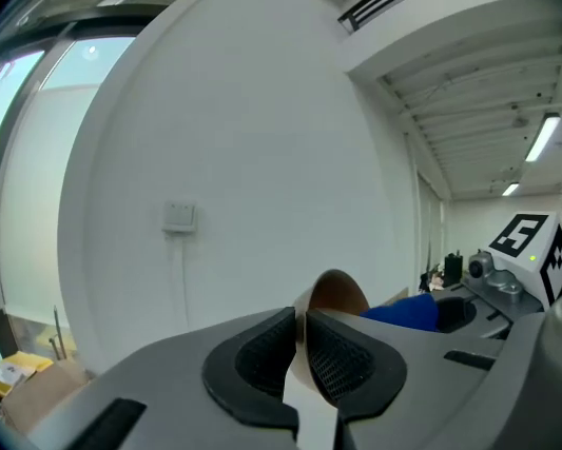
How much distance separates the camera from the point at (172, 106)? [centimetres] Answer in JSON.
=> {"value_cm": 39}
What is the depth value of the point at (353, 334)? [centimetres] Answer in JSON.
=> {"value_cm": 7}
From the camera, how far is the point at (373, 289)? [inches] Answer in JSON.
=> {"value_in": 34}
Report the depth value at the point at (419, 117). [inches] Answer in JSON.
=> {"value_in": 52}
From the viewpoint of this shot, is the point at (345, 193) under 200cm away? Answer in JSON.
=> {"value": true}
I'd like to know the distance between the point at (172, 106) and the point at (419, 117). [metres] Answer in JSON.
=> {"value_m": 2.42}
